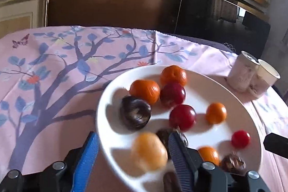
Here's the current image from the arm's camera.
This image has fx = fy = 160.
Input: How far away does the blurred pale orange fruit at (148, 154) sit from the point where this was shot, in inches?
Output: 5.9 inches
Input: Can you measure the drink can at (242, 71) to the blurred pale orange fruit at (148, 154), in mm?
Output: 311 millimetres
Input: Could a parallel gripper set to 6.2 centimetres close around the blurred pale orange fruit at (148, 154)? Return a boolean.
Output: true
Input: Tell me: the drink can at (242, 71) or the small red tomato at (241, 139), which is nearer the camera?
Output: the small red tomato
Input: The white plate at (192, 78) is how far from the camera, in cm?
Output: 29.6 centimetres
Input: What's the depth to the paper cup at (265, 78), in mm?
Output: 290 millimetres
